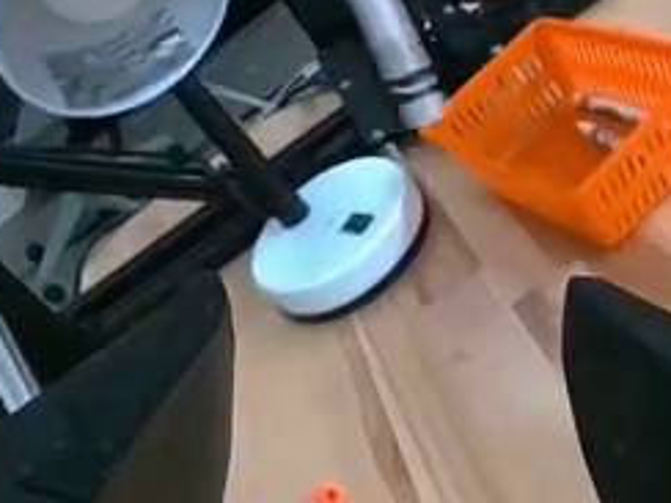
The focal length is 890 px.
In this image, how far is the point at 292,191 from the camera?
0.624 m

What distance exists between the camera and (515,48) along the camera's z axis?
1.861 feet

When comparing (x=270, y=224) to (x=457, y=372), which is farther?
(x=270, y=224)

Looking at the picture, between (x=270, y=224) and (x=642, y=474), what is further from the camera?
(x=270, y=224)

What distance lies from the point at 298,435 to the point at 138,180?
0.236 metres

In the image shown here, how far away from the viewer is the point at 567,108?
1.891ft

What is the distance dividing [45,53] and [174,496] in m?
0.412

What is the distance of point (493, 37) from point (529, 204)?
0.192 m

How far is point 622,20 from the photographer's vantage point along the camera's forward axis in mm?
621

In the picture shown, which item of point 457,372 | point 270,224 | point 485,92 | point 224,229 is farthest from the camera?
point 224,229

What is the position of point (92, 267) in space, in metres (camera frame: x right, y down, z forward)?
(-0.226, 0.014, 0.832)

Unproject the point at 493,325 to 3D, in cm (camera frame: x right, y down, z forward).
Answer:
(8.6, 3.9, 49.2)

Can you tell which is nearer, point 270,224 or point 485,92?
point 485,92

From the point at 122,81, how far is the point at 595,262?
0.273 m

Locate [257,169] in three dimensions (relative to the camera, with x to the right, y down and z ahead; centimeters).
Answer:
(-5.3, -5.7, 60.5)

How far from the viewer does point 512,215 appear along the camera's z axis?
0.543 meters

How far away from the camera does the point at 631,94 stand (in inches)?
20.79

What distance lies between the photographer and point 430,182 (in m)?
0.619

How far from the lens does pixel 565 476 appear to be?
40.4 cm

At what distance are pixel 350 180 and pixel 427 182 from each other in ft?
0.176

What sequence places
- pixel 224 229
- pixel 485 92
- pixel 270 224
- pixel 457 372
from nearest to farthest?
1. pixel 457 372
2. pixel 485 92
3. pixel 270 224
4. pixel 224 229

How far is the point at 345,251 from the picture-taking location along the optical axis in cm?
56.7

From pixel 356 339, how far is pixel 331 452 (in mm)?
77
